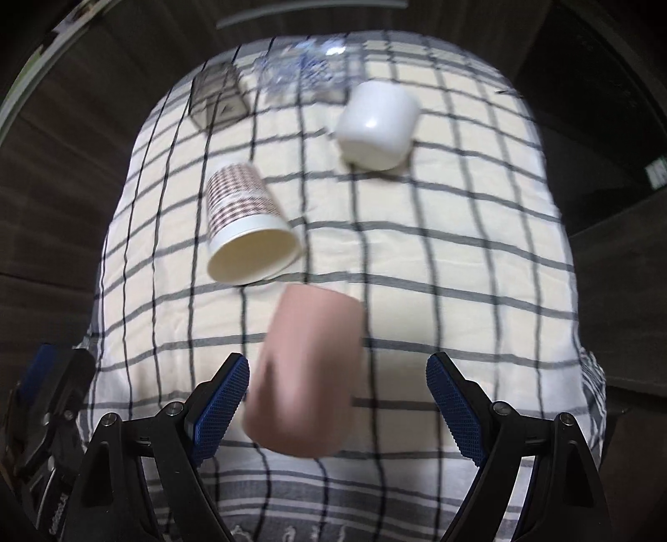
* **the point at [474, 392] distance to camera:** 0.08 m
* **shallower of the point at [303, 361] and the point at [444, 199]:** the point at [303, 361]
* **3D dist the point at [303, 361] to the point at [444, 199]:** 0.18 m
* **point-to-point distance the point at [271, 99]–the point at [285, 249]:** 0.21 m
* **the point at [493, 127] depth estimate:** 0.22 m
* **farther from lens, the point at [271, 99] or the point at [285, 249]:** the point at [271, 99]
* **the point at [345, 240] depth estimate:** 0.21 m
